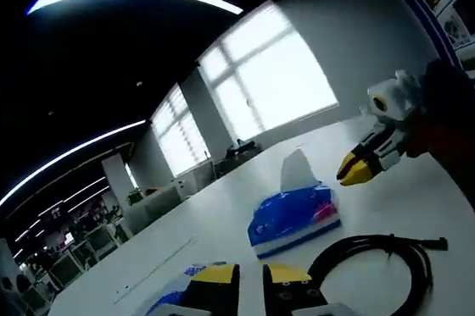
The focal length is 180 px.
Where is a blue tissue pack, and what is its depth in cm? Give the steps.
Pixel: (291, 218)
Opposite edges: (248, 236), (331, 200)
Span in the image = sqrt((331 - 248)^2 + (236 - 200)^2) = 90 px
True span: about 13.4 cm
Depth = focal length * true span / span in the image = 180 * 13.4 / 90 = 26.8 cm
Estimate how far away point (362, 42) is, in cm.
134.2
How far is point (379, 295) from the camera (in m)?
0.110
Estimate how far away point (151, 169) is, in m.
4.908
